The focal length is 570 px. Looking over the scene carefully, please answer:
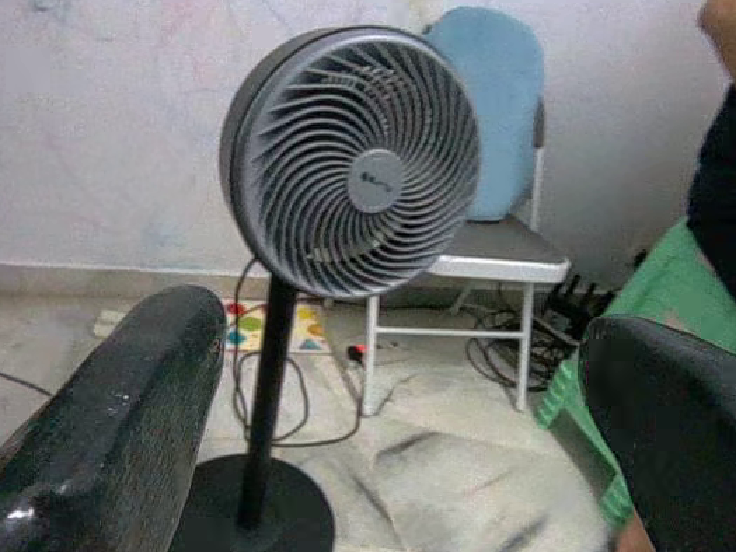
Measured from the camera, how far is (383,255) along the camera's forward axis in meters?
0.596

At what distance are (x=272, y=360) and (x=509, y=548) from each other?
0.587 metres

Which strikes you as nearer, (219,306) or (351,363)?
(219,306)

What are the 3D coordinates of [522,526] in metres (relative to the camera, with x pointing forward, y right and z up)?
(1.046, 0.286, -0.464)

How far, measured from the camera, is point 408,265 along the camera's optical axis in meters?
0.605

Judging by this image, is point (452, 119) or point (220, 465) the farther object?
point (220, 465)

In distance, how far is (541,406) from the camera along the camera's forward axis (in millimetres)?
1293

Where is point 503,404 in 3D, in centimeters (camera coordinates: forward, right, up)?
(132.9, 31.7, -30.0)

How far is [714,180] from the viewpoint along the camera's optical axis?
947 mm

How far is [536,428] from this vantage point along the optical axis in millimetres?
1284

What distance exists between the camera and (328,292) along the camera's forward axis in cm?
57.4

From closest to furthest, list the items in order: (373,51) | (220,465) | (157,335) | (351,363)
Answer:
(157,335) < (373,51) < (220,465) < (351,363)

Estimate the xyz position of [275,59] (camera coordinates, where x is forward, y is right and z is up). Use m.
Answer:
(0.493, -0.079, 0.185)

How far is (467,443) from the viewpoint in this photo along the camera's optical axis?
119.3cm

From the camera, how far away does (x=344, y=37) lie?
488mm

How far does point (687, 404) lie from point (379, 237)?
1.671 feet

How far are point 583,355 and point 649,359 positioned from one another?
0.023 meters

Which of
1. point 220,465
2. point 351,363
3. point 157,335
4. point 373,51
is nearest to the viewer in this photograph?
point 157,335

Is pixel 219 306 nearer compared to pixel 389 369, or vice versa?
pixel 219 306

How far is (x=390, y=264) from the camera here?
1.955 ft

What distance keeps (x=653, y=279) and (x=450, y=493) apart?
56.5 cm

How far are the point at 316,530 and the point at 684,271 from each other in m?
0.793

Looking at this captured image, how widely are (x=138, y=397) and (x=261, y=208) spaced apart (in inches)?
18.18
